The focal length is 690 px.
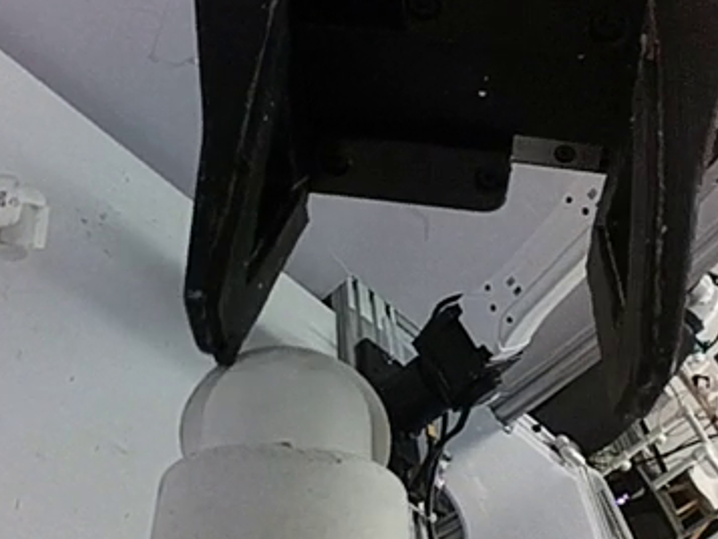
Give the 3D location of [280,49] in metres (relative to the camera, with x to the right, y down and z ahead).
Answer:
(-0.015, -0.043, 0.128)

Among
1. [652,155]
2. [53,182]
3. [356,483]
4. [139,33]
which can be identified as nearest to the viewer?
[356,483]

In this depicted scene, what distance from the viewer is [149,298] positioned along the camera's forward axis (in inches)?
21.39

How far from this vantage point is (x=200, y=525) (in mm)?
77

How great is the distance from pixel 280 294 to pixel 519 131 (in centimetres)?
57.8

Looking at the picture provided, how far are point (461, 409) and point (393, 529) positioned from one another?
1.811 ft

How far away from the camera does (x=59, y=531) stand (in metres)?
0.336

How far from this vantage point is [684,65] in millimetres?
116

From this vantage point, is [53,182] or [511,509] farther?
[511,509]

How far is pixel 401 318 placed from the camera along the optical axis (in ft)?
2.808

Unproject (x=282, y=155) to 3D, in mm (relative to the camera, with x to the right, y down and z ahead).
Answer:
(-17, -26, 152)

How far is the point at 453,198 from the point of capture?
0.176m

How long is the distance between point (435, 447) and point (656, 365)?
56.6cm

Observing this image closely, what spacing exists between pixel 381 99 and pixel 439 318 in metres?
0.472

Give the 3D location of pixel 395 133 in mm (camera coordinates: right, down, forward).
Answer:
(9, -34, 168)

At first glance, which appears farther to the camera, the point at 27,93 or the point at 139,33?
the point at 139,33

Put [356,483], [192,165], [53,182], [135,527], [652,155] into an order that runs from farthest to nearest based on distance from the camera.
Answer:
1. [192,165]
2. [53,182]
3. [135,527]
4. [652,155]
5. [356,483]

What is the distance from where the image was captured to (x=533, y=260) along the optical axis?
552 millimetres

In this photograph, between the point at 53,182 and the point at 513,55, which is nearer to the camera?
the point at 513,55

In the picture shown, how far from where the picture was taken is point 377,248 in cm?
80.0

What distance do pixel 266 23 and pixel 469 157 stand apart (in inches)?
2.53

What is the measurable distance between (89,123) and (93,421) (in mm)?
360

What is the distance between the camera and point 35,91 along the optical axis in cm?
60.5
